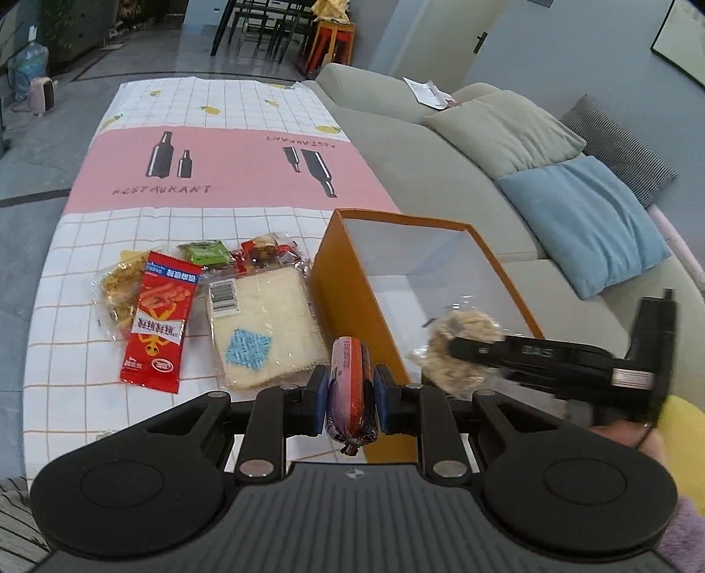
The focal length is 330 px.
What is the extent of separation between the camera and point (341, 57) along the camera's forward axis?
230.1 cm

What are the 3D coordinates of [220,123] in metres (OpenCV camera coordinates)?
(-0.295, -0.377, 0.609)

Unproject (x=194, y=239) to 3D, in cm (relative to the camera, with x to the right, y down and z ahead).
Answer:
(-21.0, -7.2, 39.0)

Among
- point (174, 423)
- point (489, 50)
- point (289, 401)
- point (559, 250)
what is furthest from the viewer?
point (489, 50)

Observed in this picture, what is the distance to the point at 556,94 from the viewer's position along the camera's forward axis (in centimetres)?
102.4

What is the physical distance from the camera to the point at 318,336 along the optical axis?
12.18 inches

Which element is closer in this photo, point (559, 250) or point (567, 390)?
point (567, 390)

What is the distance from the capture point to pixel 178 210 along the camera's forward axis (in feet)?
1.351

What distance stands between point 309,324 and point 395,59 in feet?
8.807

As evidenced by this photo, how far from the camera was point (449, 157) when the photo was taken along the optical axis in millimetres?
900

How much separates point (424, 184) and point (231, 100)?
0.544 metres

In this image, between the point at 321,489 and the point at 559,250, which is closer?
the point at 321,489

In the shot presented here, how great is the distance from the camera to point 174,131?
53.6 centimetres

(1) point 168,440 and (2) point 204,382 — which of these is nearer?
(1) point 168,440

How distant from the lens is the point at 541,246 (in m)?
0.757

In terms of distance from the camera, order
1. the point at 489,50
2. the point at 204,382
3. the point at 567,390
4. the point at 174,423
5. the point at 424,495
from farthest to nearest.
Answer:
the point at 489,50 > the point at 204,382 > the point at 567,390 > the point at 174,423 > the point at 424,495

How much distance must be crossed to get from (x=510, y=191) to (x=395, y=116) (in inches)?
20.00

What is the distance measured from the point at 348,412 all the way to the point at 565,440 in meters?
0.077

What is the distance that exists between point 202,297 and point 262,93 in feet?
2.477

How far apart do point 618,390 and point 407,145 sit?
0.848 meters

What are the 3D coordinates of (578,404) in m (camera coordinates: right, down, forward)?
(0.167, 0.082, 0.194)

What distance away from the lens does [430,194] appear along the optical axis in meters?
0.706

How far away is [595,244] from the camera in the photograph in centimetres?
65.2
